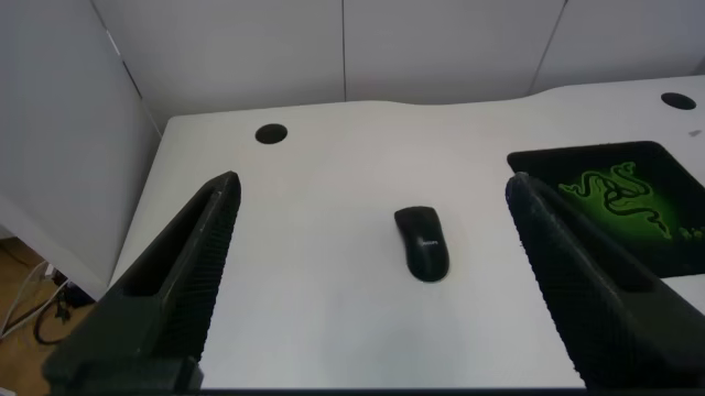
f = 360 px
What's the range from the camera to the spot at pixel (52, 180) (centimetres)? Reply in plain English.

About 38.7 cm.

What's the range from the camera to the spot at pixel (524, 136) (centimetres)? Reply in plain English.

About 63.1 cm.

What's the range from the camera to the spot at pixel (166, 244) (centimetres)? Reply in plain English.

About 8.5 cm.

